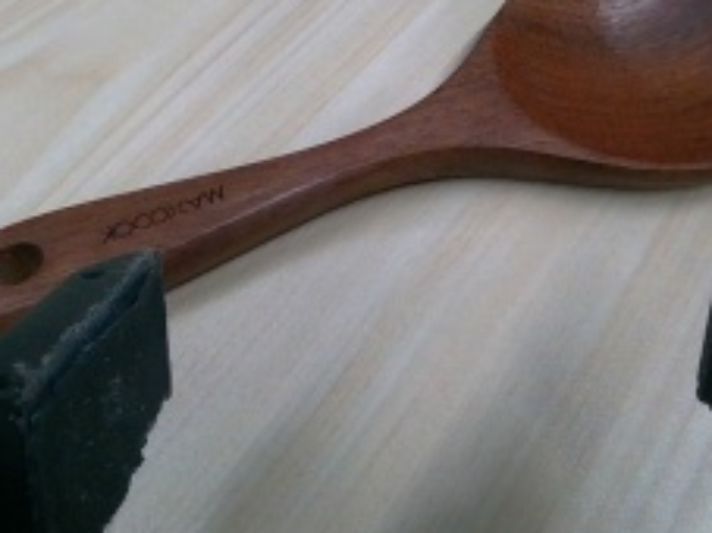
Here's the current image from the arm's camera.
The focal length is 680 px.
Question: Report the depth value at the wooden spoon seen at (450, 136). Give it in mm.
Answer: 148 mm

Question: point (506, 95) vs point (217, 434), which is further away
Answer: Point (506, 95)

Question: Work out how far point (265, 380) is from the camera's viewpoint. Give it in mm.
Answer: 136 mm

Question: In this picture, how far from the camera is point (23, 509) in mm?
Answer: 65 mm

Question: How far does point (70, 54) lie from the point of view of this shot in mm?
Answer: 174 mm

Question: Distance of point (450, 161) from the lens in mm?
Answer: 151 mm

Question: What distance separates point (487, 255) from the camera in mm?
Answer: 151 mm

